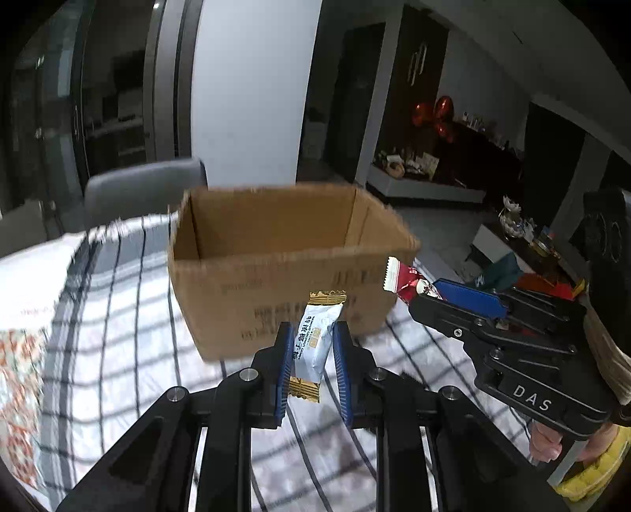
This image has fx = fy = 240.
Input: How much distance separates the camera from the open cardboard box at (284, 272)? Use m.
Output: 0.19
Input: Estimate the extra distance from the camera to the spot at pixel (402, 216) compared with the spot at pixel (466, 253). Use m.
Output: 0.33
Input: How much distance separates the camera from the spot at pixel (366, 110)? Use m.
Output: 2.23
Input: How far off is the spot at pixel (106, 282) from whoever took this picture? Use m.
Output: 0.31
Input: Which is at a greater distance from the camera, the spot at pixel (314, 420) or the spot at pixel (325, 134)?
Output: spot at pixel (325, 134)
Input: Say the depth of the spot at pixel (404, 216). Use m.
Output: 2.30
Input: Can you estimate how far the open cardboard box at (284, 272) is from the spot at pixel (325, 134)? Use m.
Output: 3.50
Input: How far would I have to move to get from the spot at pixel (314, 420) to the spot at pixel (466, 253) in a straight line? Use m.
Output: 2.30
